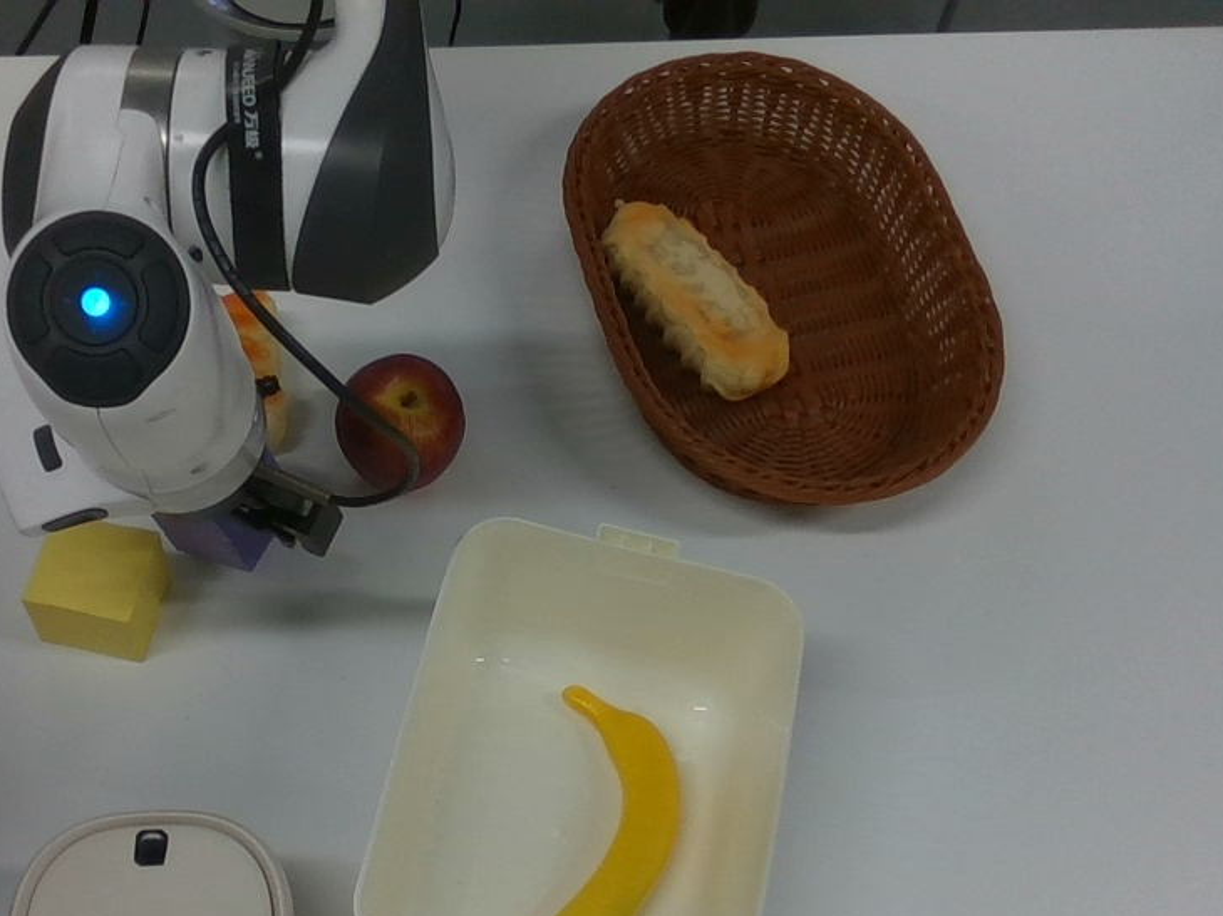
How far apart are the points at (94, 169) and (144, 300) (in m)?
0.07
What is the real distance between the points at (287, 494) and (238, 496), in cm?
4.2
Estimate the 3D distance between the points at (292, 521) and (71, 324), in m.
0.25
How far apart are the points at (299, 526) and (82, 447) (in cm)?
19.6
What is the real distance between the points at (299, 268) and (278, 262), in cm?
0.9
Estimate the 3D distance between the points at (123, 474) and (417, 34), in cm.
22.4
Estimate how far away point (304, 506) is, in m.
0.79
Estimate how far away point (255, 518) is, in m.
0.82
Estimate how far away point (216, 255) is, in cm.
61.5
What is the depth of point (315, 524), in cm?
79.7
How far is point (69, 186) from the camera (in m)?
0.57
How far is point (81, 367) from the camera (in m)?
0.55
